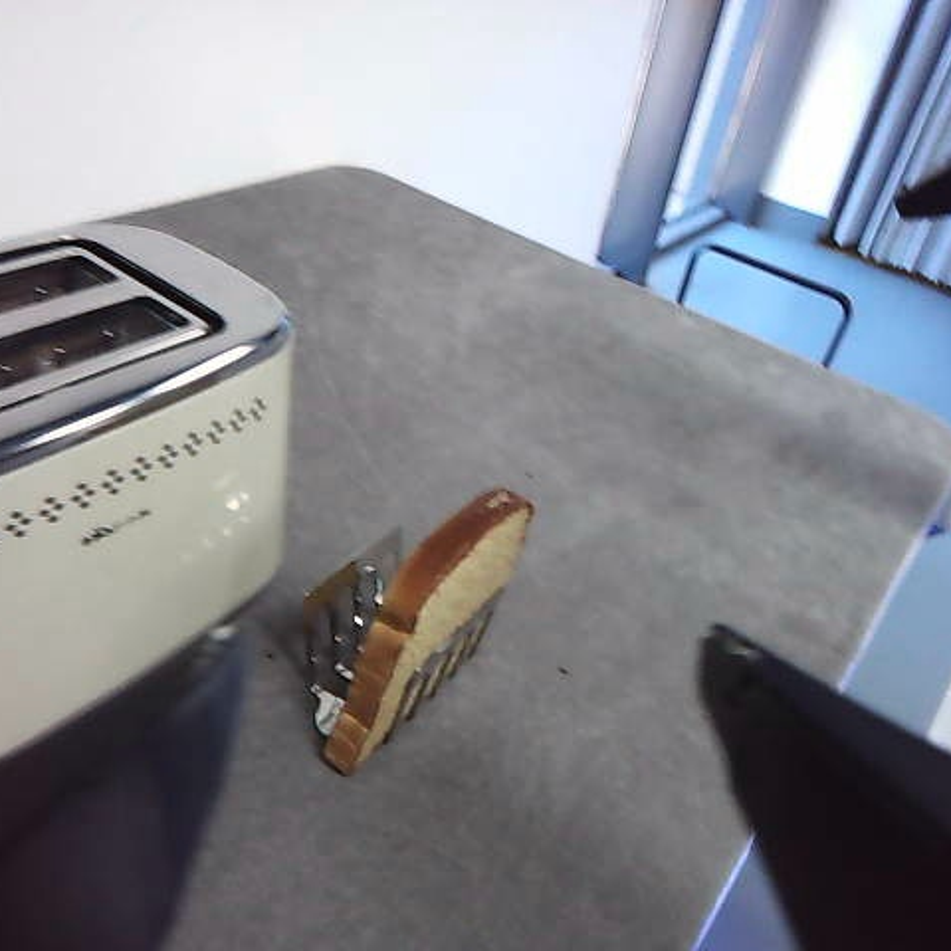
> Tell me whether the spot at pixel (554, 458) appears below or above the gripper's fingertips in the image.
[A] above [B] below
[A]
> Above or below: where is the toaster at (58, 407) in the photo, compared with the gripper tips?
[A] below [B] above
[B]
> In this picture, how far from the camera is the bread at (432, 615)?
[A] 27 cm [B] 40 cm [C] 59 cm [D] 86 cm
[B]
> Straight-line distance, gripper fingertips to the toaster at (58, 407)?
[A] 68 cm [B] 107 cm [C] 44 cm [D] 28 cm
[D]
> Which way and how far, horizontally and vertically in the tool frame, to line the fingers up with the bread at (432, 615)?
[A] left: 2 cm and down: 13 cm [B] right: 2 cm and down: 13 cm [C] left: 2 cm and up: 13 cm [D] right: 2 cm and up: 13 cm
[A]
